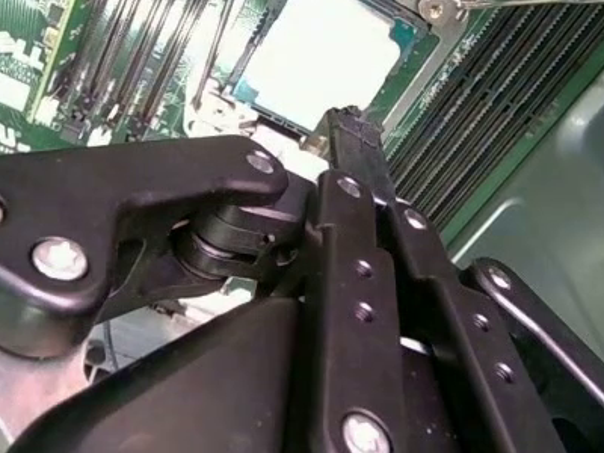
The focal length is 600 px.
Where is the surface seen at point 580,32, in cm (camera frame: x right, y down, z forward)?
(9.6, -6.7, 20.2)

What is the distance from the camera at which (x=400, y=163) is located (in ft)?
0.762

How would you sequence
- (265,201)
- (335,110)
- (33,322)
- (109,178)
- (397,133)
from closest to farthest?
(33,322), (109,178), (265,201), (335,110), (397,133)

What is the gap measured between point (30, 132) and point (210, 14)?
0.087m

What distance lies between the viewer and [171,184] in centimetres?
9.4

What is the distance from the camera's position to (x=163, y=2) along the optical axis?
19.4 cm

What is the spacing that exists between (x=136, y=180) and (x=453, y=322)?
0.053 metres

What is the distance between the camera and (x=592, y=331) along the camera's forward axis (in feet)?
0.583

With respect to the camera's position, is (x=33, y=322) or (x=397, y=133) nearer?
(x=33, y=322)

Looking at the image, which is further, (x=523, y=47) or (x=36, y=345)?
(x=523, y=47)

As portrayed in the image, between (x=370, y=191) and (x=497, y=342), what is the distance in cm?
4.4

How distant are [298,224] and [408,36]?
11.2cm

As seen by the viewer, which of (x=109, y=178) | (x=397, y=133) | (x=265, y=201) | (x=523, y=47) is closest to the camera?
(x=109, y=178)

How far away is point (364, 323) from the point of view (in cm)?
8.2

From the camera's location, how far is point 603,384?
103 mm

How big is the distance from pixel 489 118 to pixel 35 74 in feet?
0.552

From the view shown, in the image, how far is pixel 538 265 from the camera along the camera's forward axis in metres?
0.209

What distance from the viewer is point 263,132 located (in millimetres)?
221

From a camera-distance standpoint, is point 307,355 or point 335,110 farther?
point 335,110

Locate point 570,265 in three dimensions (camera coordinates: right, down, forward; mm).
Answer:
(87, 12, 196)

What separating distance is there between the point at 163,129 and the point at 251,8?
0.059m

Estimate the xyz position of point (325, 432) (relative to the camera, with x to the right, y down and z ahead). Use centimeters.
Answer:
(0.2, 2.1, 6.3)

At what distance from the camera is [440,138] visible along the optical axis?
0.738 feet
